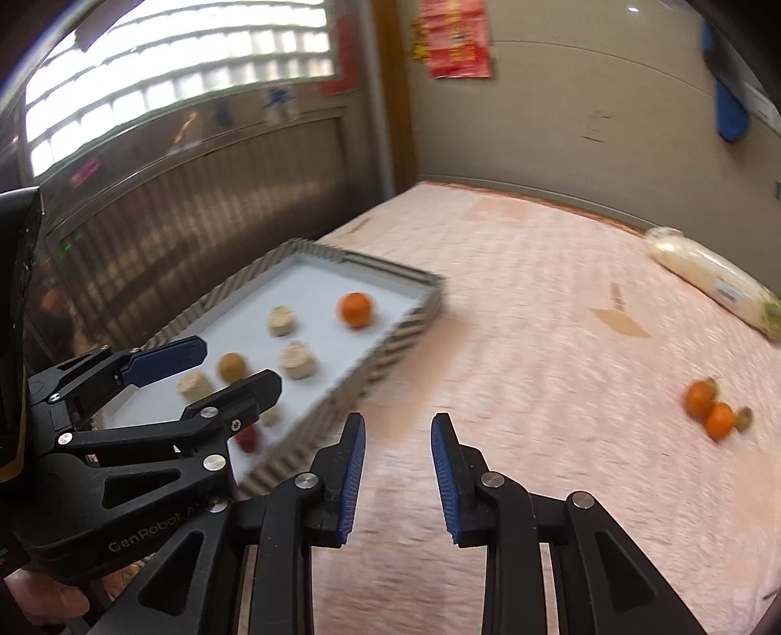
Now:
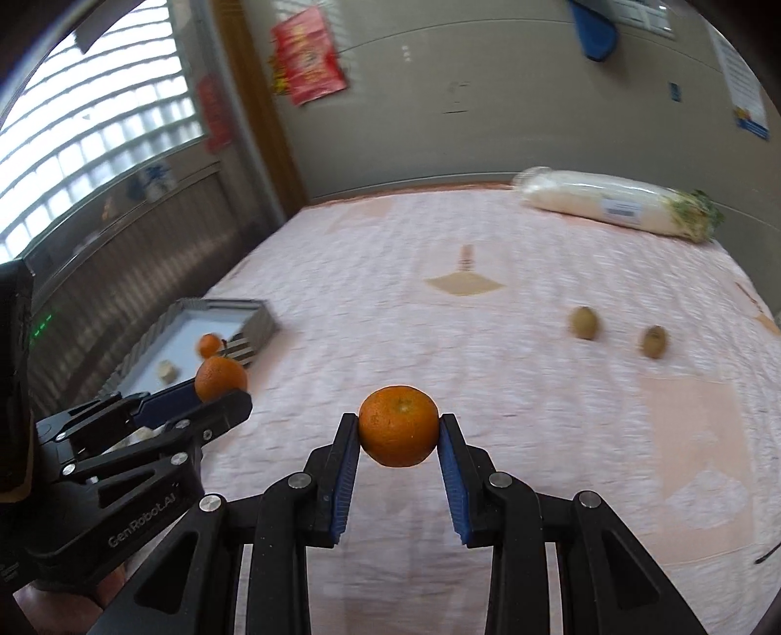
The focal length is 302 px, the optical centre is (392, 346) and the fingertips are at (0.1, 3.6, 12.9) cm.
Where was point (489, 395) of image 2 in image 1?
[653, 434]
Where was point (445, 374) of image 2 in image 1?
[621, 407]
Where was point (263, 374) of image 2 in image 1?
[435, 361]
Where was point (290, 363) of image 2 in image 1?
[470, 357]
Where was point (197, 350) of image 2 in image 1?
[338, 308]
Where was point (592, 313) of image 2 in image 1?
[714, 385]
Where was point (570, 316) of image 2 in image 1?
[698, 381]
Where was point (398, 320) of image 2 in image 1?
[575, 341]
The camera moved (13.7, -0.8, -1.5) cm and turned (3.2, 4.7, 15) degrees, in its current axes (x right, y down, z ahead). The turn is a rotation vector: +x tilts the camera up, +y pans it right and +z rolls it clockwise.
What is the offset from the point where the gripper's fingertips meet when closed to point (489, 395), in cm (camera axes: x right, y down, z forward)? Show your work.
Match in image 1: (653, 434)
Lens distortion: too large to triangulate
Depth by eye ≈ 19.0 cm
Right of the camera ≈ 6.4 cm
Down from the camera ≈ 3.2 cm
Offset = (right, down, depth) − fingertips = (6.4, 3.2, 19.0) − (0.1, 3.6, 12.9) = (6.3, -0.4, 6.1) cm
Between the fingers? no
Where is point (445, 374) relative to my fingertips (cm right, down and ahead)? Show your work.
Match in image 1: (621, 407)
Lens distortion: too large to triangulate
Depth by eye ≈ 21.2 cm
Right of the camera = (x − centre x) × depth / focal length = (445 − 392) × 21.2 / 302 = 3.7 cm
Down from the camera = (y − centre y) × depth / focal length = (374 − 346) × 21.2 / 302 = 2.0 cm
Offset = (right, down, depth) − fingertips = (3.7, 2.0, 21.2) − (0.1, 3.6, 12.9) = (3.6, -1.6, 8.3) cm
Between the fingers? no
